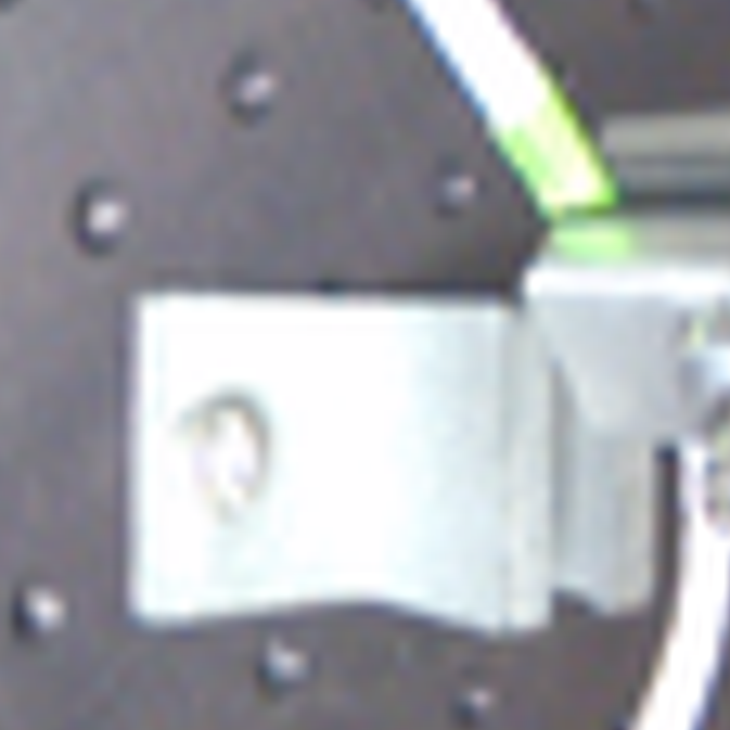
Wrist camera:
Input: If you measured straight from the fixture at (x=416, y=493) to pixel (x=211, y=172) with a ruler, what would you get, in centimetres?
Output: 3.9 centimetres
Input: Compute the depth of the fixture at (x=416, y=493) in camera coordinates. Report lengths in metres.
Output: 0.169 metres
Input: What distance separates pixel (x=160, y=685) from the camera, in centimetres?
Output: 16.0 centimetres
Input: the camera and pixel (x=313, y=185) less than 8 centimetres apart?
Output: no
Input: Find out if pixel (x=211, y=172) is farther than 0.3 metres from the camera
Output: no
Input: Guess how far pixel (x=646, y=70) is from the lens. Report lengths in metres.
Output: 0.213 metres
